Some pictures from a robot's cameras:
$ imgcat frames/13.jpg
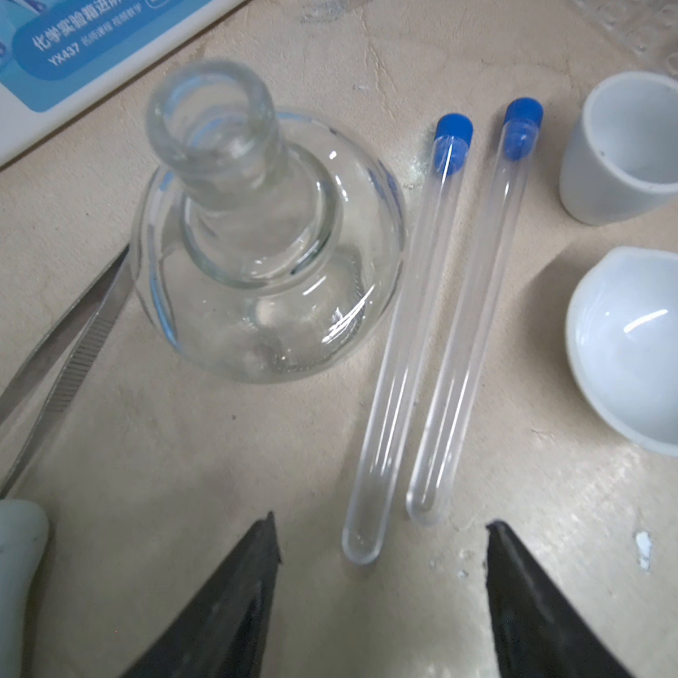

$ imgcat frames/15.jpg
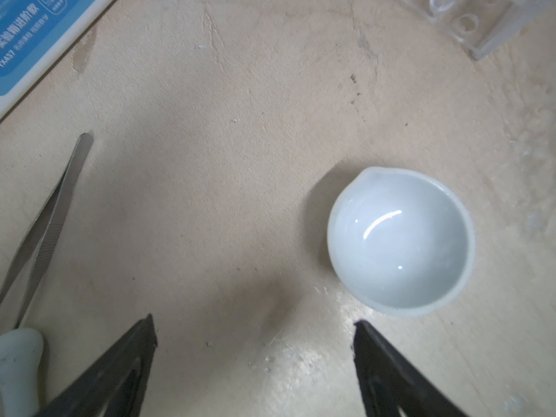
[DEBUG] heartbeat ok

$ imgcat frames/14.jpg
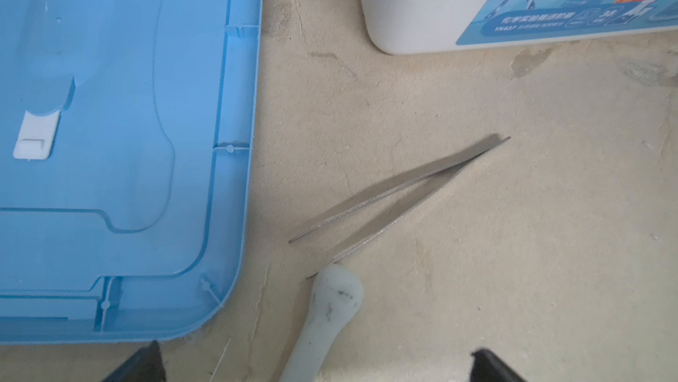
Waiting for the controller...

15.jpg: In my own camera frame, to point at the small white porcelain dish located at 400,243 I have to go up.
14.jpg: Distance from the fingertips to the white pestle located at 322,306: 5.4 cm.
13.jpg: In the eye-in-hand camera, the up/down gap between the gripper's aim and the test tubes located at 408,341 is 1.7 cm up.
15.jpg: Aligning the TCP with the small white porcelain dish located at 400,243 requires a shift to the right.
